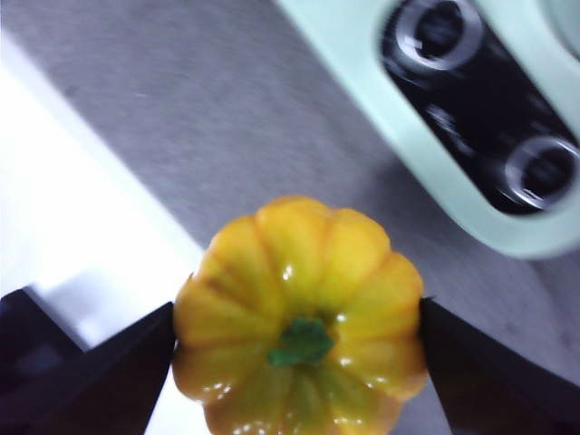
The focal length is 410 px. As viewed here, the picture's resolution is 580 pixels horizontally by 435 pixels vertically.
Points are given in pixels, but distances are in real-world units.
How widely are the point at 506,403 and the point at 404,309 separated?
0.108ft

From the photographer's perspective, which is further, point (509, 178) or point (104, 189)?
point (104, 189)

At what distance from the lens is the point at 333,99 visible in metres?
0.27

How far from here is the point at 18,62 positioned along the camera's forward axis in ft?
0.92

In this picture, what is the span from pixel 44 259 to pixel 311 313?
28.1cm

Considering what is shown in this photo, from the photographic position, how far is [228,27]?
0.26m

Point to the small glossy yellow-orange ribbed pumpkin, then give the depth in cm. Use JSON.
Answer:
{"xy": [299, 312], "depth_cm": 10.3}

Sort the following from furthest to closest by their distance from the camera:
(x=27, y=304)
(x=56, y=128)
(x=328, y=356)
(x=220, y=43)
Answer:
(x=27, y=304), (x=56, y=128), (x=220, y=43), (x=328, y=356)

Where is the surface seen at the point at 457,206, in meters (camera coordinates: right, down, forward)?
(0.084, -0.005, 0.215)

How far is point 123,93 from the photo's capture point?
27.8cm

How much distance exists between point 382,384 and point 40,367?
0.32 meters

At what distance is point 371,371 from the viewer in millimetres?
100

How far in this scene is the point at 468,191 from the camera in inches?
8.34

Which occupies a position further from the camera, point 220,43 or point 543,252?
point 220,43

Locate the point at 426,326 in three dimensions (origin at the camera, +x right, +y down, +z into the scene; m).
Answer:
(0.035, 0.030, 0.112)

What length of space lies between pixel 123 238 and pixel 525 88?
268mm

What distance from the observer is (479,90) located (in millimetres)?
201

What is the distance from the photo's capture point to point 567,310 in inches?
10.82
